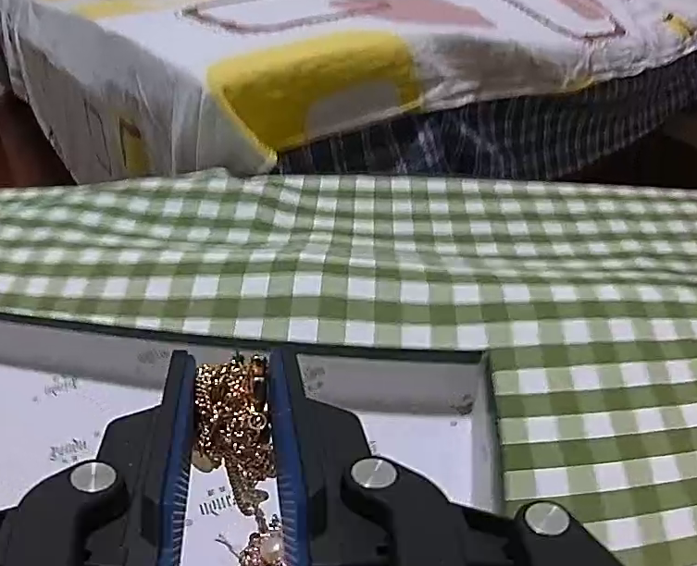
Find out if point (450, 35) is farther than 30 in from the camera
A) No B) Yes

A

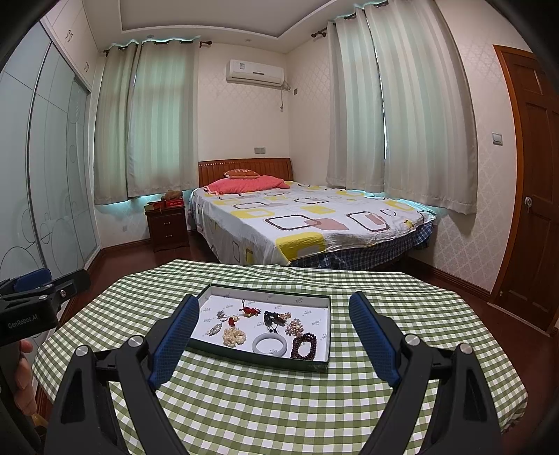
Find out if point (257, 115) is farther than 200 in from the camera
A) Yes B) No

B

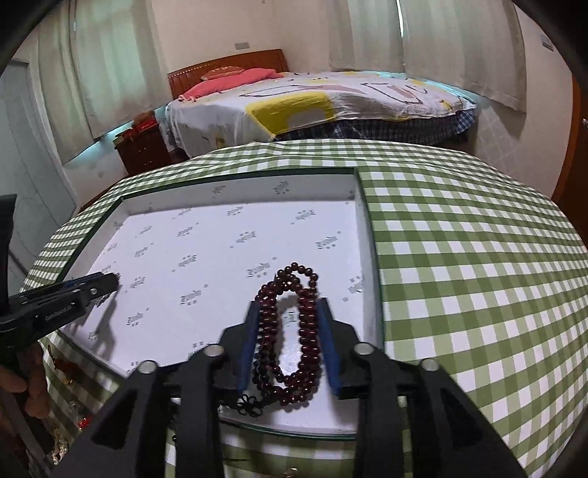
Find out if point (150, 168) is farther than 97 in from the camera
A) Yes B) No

B

